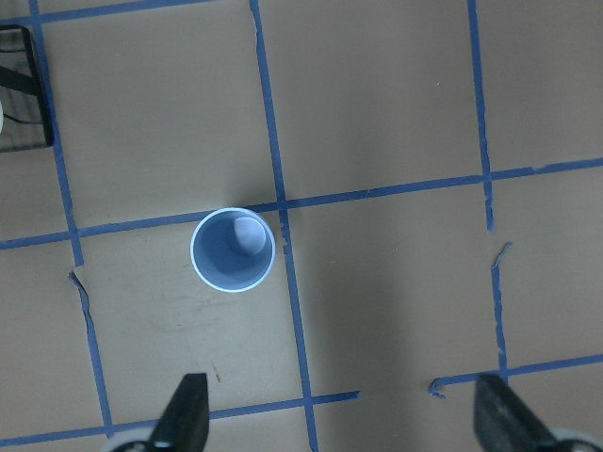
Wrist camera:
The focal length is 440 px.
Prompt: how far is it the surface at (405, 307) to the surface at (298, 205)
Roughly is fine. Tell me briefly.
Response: Around 18 cm, point to point.

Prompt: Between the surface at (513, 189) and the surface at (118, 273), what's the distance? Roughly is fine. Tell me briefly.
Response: ~47 cm

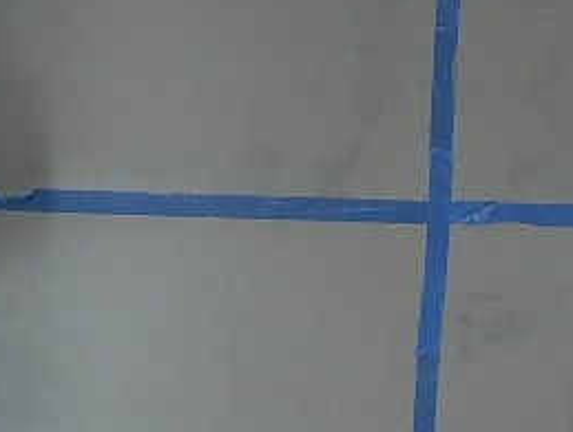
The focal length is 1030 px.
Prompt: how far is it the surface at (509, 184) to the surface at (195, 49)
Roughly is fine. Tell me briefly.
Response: Around 14 cm, point to point.

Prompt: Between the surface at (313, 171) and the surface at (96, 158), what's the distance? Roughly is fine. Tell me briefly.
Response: ~9 cm

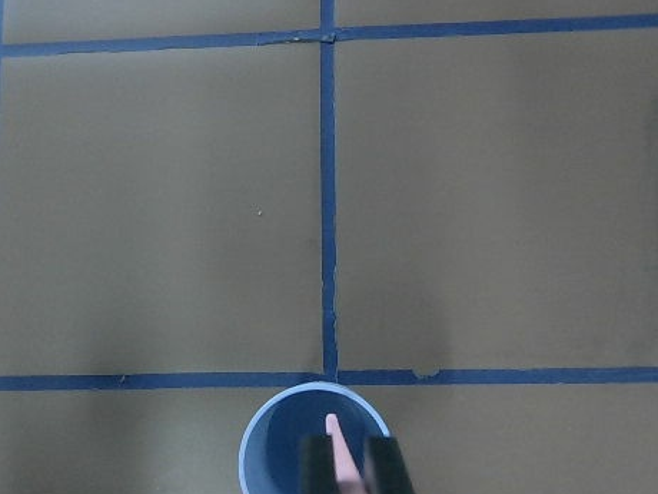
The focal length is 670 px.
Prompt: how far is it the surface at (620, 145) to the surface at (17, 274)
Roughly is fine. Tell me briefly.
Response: Around 42 cm, point to point.

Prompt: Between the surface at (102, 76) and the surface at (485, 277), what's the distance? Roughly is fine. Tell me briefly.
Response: ~30 cm

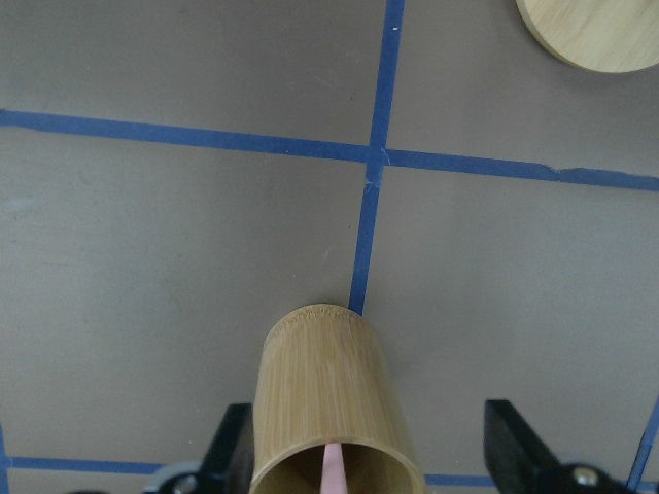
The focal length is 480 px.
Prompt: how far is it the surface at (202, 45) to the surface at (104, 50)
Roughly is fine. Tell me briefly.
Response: Around 5 cm, point to point.

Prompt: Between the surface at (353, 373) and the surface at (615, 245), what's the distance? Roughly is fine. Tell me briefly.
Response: ~20 cm

